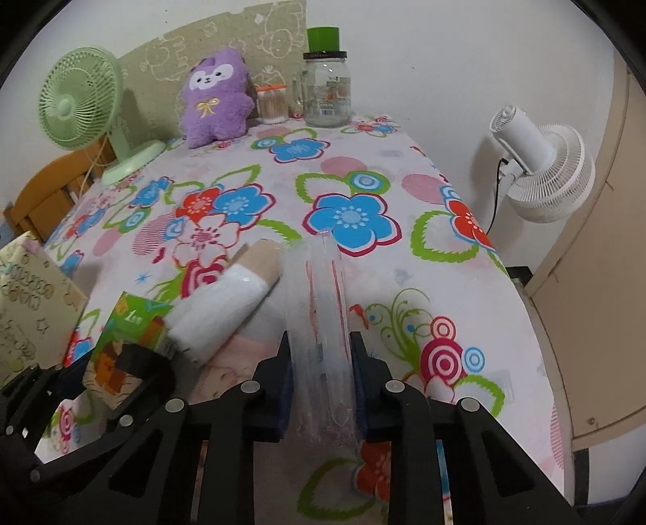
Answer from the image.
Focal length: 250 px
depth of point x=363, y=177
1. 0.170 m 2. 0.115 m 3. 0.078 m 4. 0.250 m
4
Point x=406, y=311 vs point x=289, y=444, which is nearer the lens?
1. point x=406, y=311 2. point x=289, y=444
2
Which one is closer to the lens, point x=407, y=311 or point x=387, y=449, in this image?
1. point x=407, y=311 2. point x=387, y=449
2
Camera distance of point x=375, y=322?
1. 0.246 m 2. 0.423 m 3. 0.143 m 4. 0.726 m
3
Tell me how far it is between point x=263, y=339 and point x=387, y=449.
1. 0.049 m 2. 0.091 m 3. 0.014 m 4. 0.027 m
2
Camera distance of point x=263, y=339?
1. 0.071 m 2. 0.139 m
2
